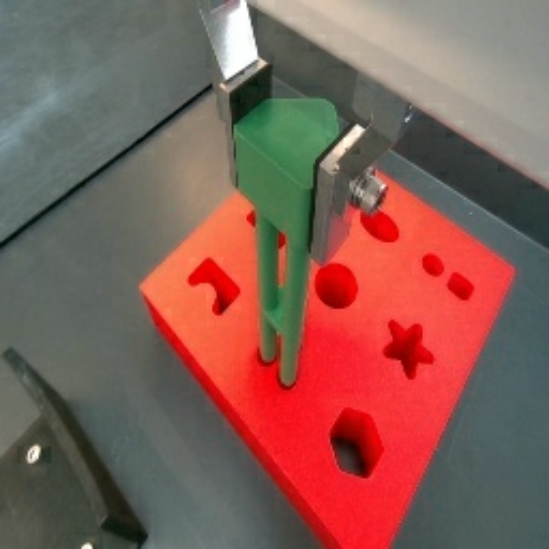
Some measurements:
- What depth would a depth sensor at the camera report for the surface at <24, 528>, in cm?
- 23.9cm
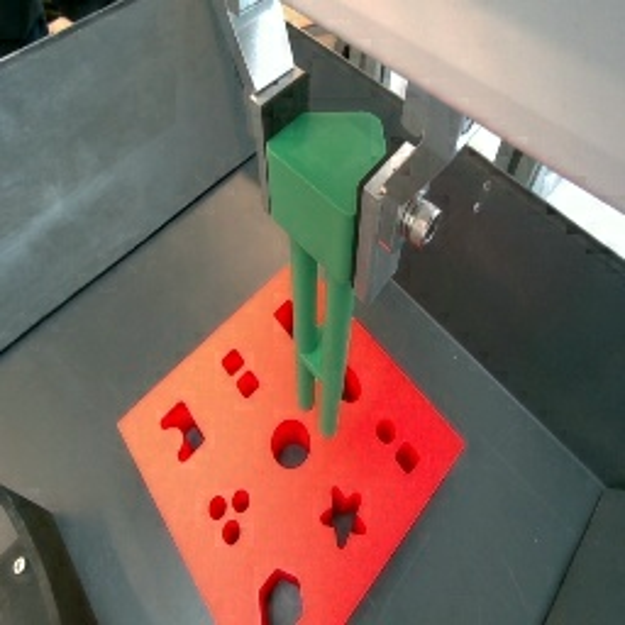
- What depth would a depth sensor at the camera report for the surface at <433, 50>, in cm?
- 7.3cm
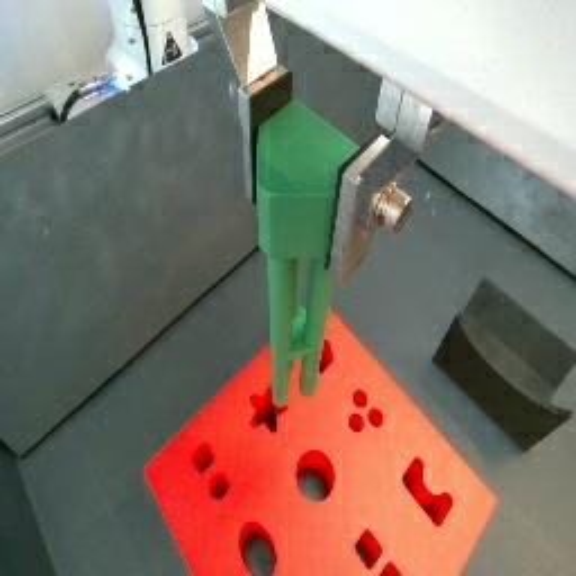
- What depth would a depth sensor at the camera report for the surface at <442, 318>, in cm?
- 46.4cm
